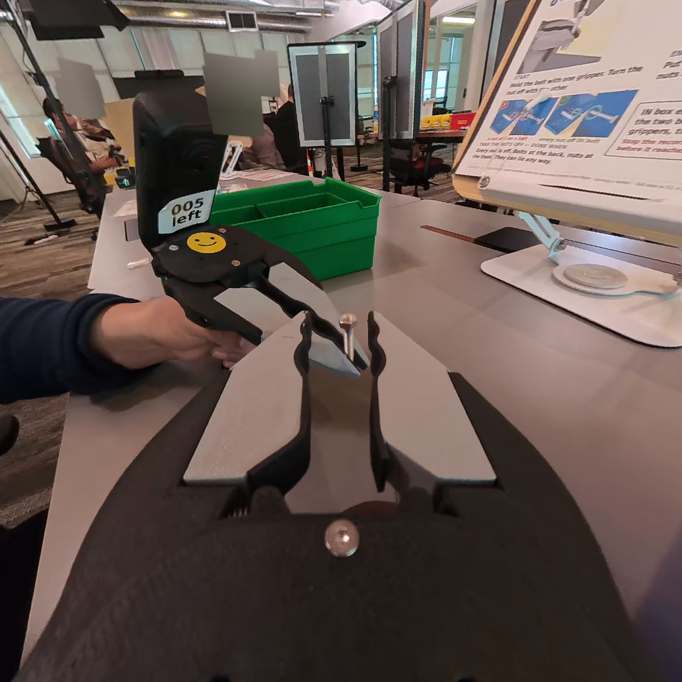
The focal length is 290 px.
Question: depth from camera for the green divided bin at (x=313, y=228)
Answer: 36.4 cm, roughly.

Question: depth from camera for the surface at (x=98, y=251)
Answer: 62.8 cm, roughly.

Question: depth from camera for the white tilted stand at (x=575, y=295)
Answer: 33.6 cm, roughly.

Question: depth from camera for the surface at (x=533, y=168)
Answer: 28.6 cm, roughly.

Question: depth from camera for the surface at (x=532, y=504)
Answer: 5.8 cm, roughly.

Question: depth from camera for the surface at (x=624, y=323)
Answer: 28.8 cm, roughly.

